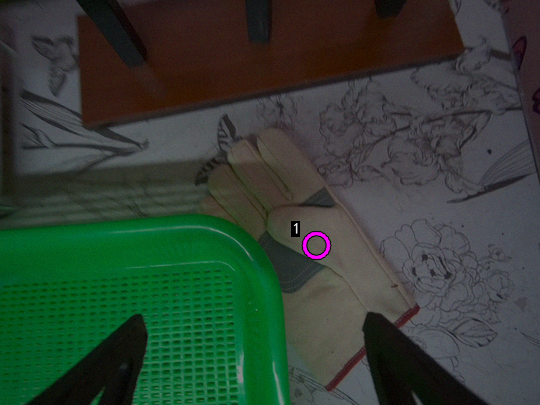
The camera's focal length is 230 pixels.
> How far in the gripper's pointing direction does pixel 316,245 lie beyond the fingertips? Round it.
Roughly 13 cm.
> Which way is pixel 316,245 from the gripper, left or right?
Right.
